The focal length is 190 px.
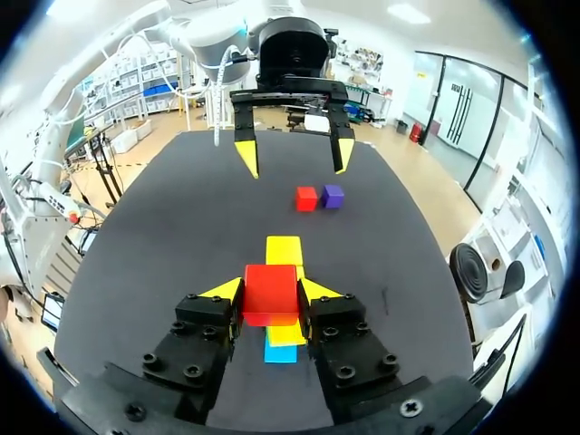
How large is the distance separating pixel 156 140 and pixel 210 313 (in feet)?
9.87

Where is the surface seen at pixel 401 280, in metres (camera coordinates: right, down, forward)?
(0.185, 0.103, 0.231)

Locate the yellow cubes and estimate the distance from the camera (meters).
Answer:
[284, 249], 0.163 meters

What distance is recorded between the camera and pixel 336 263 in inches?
10.00

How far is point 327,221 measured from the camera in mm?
312

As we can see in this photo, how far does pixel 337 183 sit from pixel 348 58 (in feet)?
13.42

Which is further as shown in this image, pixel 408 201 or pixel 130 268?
pixel 408 201

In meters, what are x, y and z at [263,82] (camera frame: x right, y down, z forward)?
(-0.018, -0.149, 0.183)

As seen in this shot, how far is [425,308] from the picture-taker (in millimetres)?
192

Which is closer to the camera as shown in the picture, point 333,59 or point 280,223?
point 280,223

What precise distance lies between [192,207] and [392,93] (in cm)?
475.6

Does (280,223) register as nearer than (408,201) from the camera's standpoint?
Yes

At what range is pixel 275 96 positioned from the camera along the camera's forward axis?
0.19 metres

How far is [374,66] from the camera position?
9.169 ft

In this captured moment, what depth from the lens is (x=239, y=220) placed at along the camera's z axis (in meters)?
0.30

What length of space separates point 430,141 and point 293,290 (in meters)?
4.61

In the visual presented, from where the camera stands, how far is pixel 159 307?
18.4 centimetres

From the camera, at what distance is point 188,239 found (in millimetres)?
265
